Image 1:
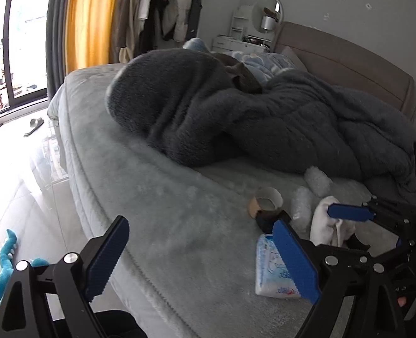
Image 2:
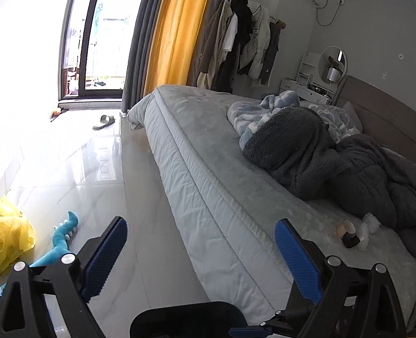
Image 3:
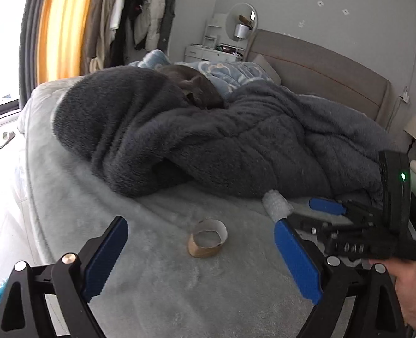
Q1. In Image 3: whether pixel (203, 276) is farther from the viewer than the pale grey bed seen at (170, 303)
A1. Yes

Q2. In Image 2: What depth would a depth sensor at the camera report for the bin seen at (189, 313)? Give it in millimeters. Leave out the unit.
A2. 291

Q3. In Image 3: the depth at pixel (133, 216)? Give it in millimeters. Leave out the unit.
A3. 242

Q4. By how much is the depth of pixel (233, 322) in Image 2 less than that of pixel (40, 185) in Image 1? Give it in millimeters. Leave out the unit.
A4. 402

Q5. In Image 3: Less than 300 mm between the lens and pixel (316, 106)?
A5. No

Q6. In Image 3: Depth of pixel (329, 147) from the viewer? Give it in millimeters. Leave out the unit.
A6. 391

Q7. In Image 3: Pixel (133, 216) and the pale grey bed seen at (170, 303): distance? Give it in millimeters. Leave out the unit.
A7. 127

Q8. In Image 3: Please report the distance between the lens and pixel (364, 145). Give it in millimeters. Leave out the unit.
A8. 315

